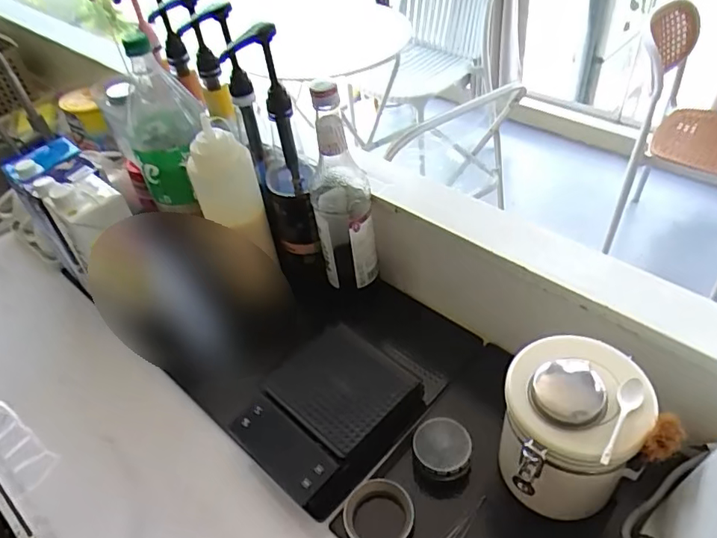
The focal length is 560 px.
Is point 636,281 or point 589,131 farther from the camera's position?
point 589,131

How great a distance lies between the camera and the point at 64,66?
1.082 meters

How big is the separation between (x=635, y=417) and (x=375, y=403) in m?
0.251

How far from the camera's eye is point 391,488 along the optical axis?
1.914ft

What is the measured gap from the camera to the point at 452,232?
2.115 ft

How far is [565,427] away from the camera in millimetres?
482

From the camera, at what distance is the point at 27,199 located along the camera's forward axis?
730 millimetres

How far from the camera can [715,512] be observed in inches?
17.40

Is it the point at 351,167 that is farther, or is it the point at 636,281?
the point at 351,167

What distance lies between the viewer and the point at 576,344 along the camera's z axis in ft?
1.746

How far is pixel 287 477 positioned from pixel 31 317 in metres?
0.491

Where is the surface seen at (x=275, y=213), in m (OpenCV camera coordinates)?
(-0.106, -0.072, 0.725)

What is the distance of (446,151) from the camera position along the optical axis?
1.553 metres

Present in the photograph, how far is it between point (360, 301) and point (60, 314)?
432 millimetres

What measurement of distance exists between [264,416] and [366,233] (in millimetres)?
250

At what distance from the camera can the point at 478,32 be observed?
8.474ft

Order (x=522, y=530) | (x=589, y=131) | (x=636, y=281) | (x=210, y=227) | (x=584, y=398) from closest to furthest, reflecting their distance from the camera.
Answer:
(x=584, y=398), (x=636, y=281), (x=522, y=530), (x=210, y=227), (x=589, y=131)

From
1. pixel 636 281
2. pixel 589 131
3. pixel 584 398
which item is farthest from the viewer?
pixel 589 131

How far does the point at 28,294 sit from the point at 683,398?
86.2 cm

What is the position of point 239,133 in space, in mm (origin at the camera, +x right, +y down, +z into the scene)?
(-157, -179, 744)

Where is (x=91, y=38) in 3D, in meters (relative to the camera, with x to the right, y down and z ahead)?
(-0.463, -0.400, 0.977)

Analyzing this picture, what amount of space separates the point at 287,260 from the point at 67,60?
2.157 feet

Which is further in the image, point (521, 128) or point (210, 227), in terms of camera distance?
point (521, 128)
